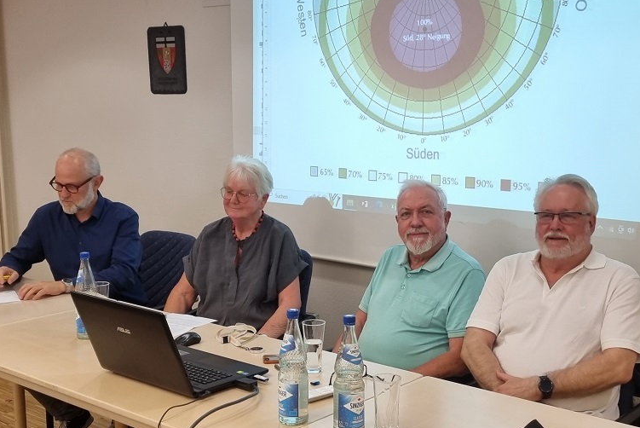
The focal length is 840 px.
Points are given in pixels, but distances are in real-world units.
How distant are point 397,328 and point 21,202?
349cm

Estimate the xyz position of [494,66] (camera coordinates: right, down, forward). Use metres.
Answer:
(0.65, -0.55, 3.16)

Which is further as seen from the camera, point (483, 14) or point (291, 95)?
point (291, 95)

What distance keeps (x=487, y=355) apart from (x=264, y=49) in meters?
1.92

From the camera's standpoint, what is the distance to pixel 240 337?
2.60 metres

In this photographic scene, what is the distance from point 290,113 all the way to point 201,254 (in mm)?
912

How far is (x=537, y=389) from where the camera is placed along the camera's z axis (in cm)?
239

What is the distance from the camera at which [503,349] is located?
260 cm

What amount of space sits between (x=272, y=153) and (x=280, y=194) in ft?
0.65

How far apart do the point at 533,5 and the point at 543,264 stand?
3.30ft

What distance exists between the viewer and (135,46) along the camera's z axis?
15.2 ft

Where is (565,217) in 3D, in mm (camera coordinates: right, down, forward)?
(733, 12, 2518)

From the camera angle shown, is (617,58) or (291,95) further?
(291,95)

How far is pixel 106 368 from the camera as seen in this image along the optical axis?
7.64 ft

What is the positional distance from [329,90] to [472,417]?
6.53 ft

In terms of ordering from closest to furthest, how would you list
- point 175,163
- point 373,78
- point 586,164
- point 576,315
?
point 576,315 < point 586,164 < point 373,78 < point 175,163

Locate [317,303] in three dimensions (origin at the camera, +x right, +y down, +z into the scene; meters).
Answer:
(-0.01, 0.43, 3.94)

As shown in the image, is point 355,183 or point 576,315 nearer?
point 576,315

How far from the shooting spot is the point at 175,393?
2142mm

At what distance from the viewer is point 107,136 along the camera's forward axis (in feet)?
15.9

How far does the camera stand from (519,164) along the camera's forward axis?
3135 mm

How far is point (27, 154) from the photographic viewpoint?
5.36 metres

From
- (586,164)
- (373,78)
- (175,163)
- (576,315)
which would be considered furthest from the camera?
(175,163)
